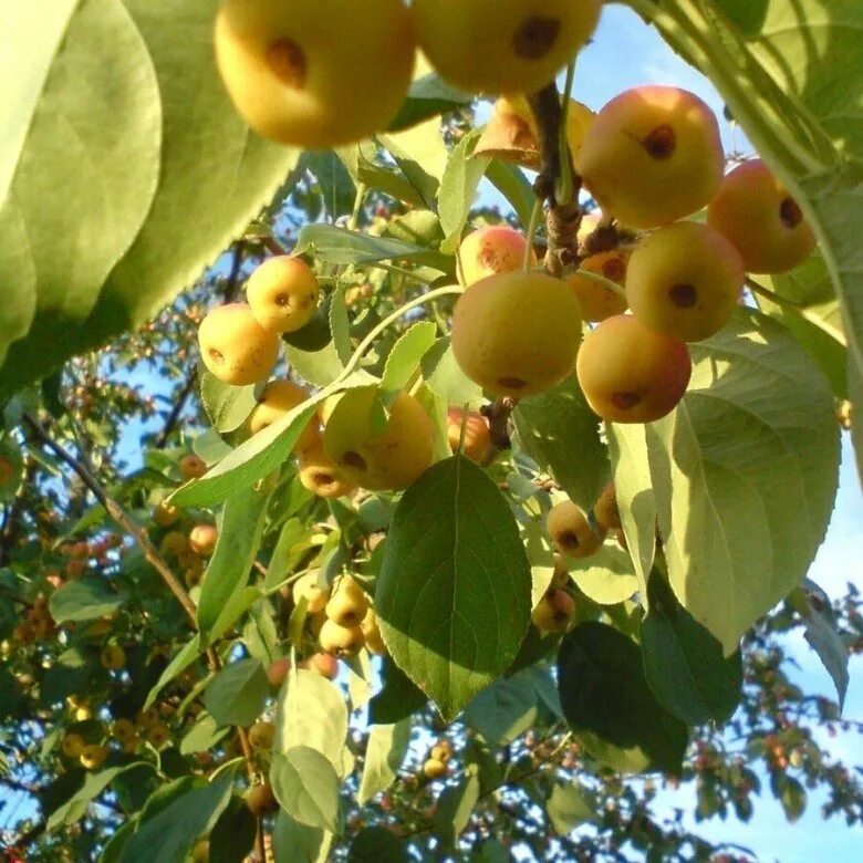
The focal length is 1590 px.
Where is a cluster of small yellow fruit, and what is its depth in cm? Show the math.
Pixel: (651, 272)
Endpoints: (488, 392), (757, 159)
Apparent size = sqrt((757 - 488)**2 + (392 - 159)**2) = 356 px
True size ~ 6.1 cm
Distance = focal length * true size / apparent size = 1590 * 6.1 / 356 = 27.2 cm
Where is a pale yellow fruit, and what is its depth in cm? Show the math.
Pixel: (653, 156)
Endpoints: (593, 196), (714, 115)
Apparent size = sqrt((714 - 593)**2 + (196 - 115)**2) = 146 px
True size ~ 2.4 cm
Distance = focal length * true size / apparent size = 1590 * 2.4 / 146 = 26.1 cm
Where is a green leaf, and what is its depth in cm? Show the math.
Pixel: (742, 474)
Endpoints: (726, 653), (762, 318)
Apparent size = sqrt((762 - 726)**2 + (653 - 318)**2) = 337 px
True size ~ 6.7 cm
Distance = focal length * true size / apparent size = 1590 * 6.7 / 337 = 31.6 cm
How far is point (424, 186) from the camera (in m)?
0.42
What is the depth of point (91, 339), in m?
0.22
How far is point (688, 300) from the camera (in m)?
0.27
